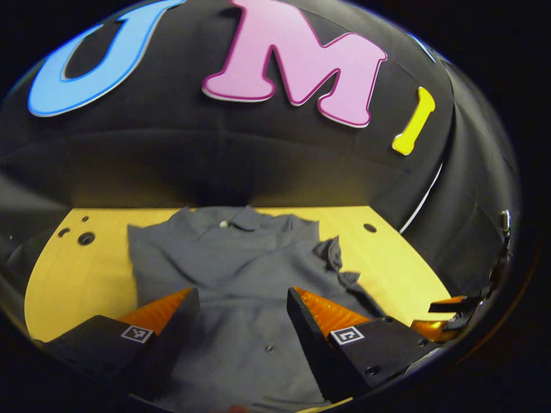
3D distance between the spot at (310, 276) and the spot at (395, 201) - 64.9 centimeters
the spot at (202, 186) depth - 37.5 centimeters
the grey button-front shirt located at (233, 269) depth from viewpoint - 31.9 centimeters
estimated depth of the spot at (319, 280) - 35.2 centimeters
depth reading for the spot at (248, 186) - 41.5 centimeters
